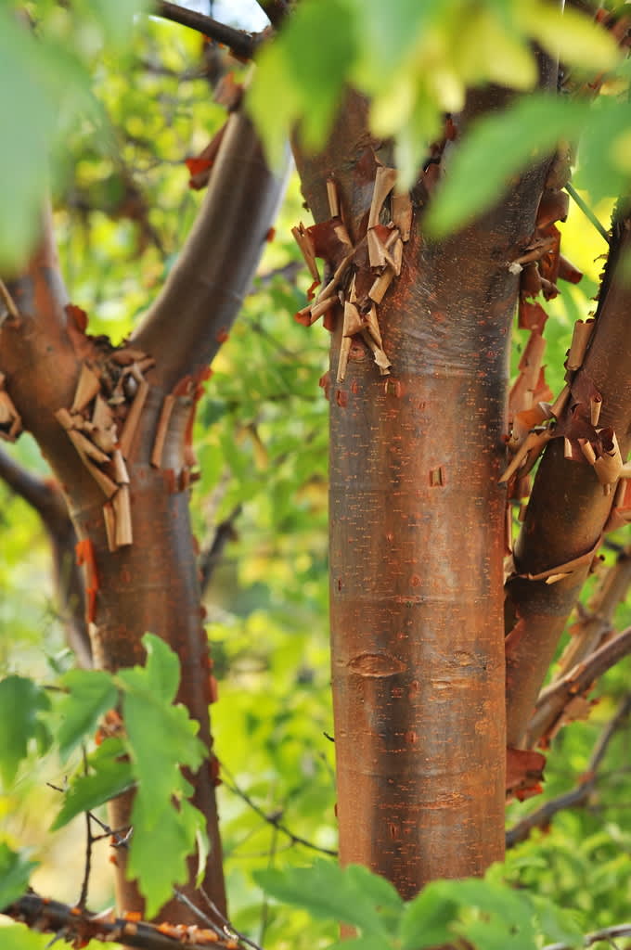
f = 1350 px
Please tell me the depth of the backlit green leaf at (x=83, y=705) as seen from the camera.
(a) 81.8cm (b) 50.3cm (c) 132.8cm
b
From this vantage point, how far off is the thin twig at (x=88, y=848)?
(a) 57.7cm (b) 35.0cm (c) 95.2cm
a
What is the depth value of pixel (x=2, y=337)?
(a) 37.5cm (b) 83.5cm (c) 55.9cm
b
Check the photo: how much farther is pixel (x=581, y=679) than the green leaf at (x=160, y=775)?
(a) 36.1cm (b) 50.7cm
a
